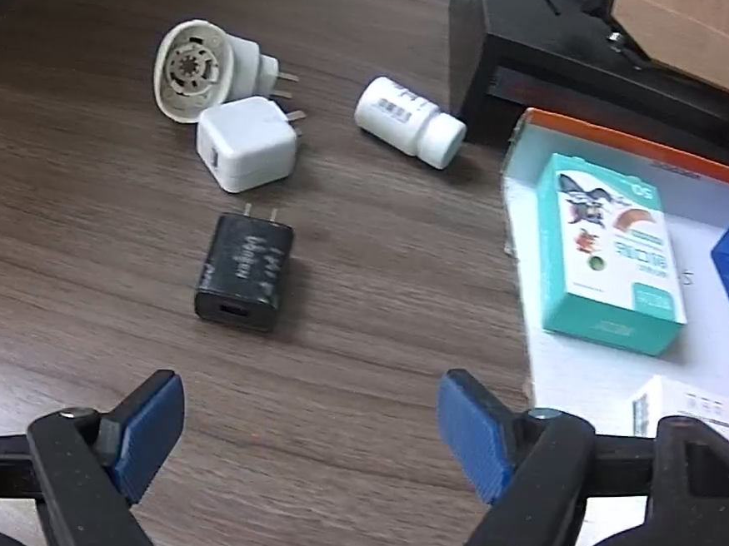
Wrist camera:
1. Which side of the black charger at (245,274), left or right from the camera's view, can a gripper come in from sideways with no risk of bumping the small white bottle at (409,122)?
Left
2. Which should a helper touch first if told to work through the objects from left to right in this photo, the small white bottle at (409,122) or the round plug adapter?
The round plug adapter
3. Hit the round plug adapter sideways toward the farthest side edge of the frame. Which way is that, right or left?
Right
